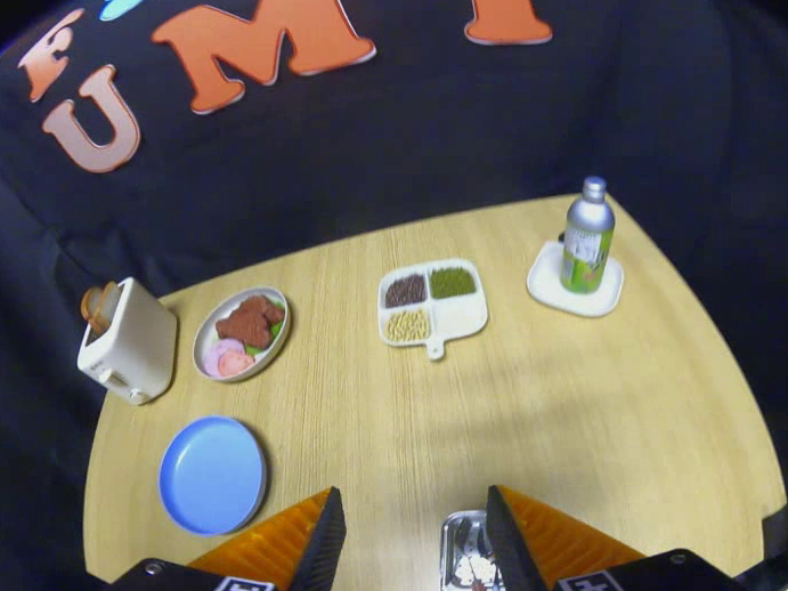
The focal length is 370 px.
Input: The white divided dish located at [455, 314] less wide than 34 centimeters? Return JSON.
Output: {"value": true}
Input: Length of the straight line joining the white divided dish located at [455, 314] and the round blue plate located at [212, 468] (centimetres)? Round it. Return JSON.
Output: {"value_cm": 43}
